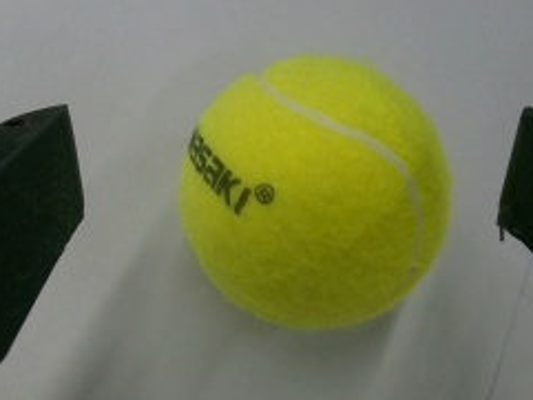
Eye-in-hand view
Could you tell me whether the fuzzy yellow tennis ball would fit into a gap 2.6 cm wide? No.
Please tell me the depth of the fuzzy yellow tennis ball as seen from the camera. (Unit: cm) Its depth is about 9 cm.
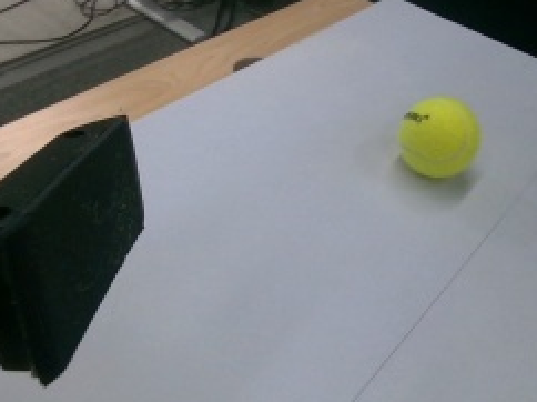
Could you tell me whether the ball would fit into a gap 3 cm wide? No.
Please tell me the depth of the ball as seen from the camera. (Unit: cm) Its depth is about 37 cm.
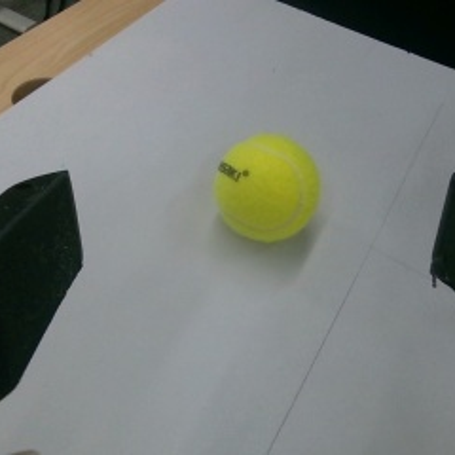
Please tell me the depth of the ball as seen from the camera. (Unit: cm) Its depth is about 23 cm.
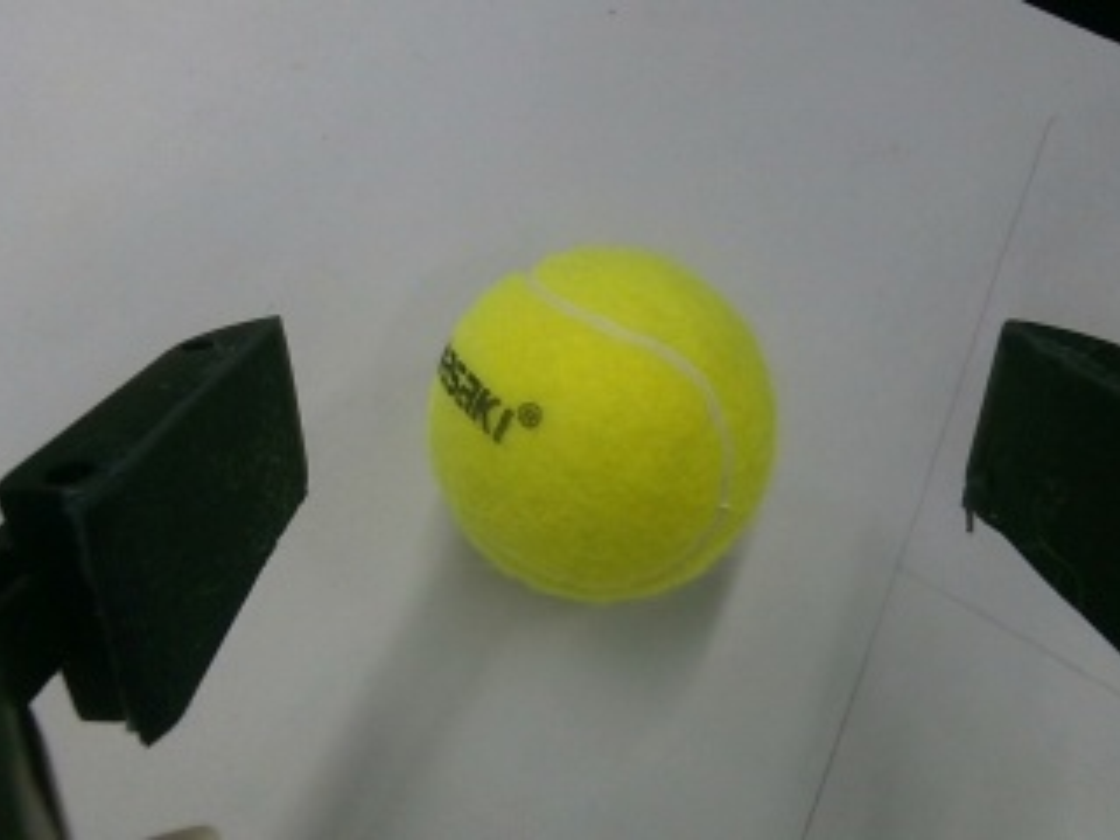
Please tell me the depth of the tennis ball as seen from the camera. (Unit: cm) Its depth is about 12 cm.
